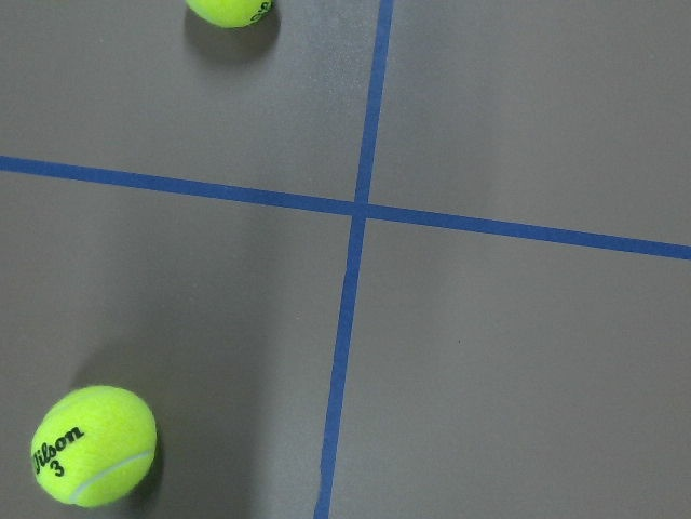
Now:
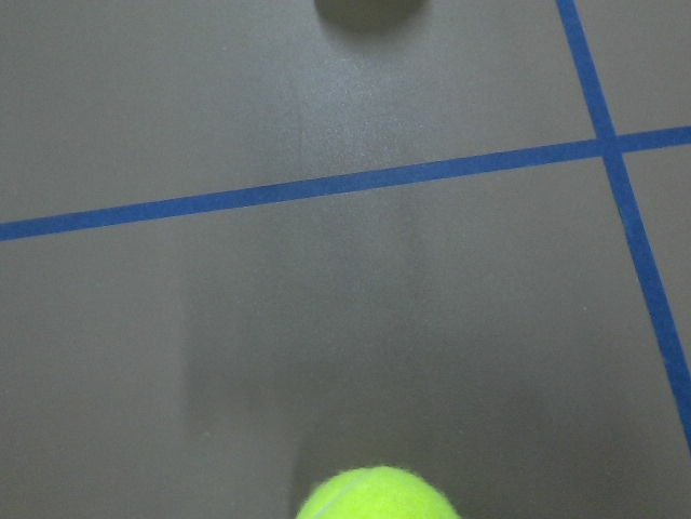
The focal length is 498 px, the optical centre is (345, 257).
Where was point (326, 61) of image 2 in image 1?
[180, 78]
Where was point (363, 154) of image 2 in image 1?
[185, 164]
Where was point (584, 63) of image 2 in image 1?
[369, 140]
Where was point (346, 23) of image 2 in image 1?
[204, 49]
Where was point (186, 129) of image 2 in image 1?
[56, 103]
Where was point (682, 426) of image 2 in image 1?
[328, 404]
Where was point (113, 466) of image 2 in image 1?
out of view
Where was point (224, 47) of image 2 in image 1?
[102, 39]
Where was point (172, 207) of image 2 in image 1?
[33, 164]
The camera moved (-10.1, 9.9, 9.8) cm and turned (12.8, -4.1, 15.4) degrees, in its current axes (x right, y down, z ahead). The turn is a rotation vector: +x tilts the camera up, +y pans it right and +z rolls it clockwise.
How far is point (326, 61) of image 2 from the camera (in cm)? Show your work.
In image 1: (180, 78)
Lens distortion: small
Corrected for the turn = (180, 78) rotated by (-12.8, 4.1, -15.4) degrees = (200, 239)
Parallax in y = 239 - 61 = 178 px
Pixels from centre = 239 - 257 = -18 px
Depth = (focal length * move down - pixels from centre * move ahead) / parallax = (498 * 9.9 - (-18) * 9.8) / 178 = (4930.2 - (-176.4)) / 178 = 5106.6 / 178 = 28.7 cm
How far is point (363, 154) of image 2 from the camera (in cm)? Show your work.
In image 1: (185, 164)
Lens distortion: small
Corrected for the turn = (185, 164) rotated by (-12.8, 4.1, -15.4) degrees = (221, 315)
Parallax in y = 315 - 154 = 161 px
Pixels from centre = 315 - 257 = 58 px
Depth = (focal length * move down - pixels from centre * move ahead) / parallax = (498 * 9.9 - 58 * 9.8) / 161 = (4930.2 - 568.4) / 161 = 4361.8 / 161 = 27.1 cm
